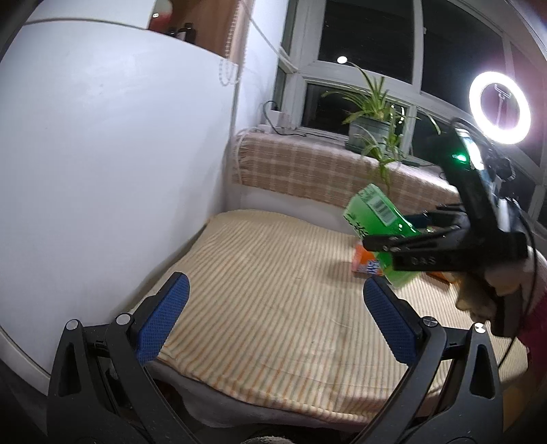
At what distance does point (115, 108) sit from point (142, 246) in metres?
0.23

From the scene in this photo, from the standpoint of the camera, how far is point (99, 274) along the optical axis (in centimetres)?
22.1

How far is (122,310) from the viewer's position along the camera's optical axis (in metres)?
0.27

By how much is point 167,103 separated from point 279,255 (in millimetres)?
348

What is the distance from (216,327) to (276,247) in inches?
8.55

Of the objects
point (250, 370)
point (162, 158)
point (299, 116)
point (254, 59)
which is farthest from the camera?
point (299, 116)

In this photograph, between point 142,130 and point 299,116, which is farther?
point 299,116

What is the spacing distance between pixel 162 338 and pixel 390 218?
0.23m

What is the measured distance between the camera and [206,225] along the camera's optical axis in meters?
0.52

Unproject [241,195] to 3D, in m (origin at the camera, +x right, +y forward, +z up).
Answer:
(-0.089, 0.589, 0.066)

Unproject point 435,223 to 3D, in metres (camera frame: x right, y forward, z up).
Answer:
(0.184, 0.187, -0.006)

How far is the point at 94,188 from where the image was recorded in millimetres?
195

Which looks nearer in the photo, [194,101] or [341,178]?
[194,101]

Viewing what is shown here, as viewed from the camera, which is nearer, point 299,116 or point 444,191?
point 444,191

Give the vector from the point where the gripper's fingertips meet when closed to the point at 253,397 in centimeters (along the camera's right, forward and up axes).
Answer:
(-2.1, 3.5, -16.0)

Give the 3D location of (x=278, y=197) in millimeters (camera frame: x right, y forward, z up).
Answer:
(14, 564, 55)

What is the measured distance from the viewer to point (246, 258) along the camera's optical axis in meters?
0.38

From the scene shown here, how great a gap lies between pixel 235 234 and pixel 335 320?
0.27 m

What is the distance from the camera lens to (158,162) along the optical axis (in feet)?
1.01

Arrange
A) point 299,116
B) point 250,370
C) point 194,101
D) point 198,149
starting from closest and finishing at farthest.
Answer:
point 250,370 → point 194,101 → point 198,149 → point 299,116

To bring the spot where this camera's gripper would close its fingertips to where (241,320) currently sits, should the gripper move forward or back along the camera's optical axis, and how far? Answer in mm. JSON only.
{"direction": "forward", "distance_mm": 131}

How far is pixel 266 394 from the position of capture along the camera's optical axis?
0.558ft

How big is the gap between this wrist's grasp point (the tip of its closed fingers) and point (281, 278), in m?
0.23

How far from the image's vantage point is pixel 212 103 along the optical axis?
403 millimetres

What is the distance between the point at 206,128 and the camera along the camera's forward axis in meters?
0.41

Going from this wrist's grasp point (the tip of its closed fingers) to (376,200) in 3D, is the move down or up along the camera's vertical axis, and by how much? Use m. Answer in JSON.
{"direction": "up", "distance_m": 0.055}

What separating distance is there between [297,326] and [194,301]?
151mm
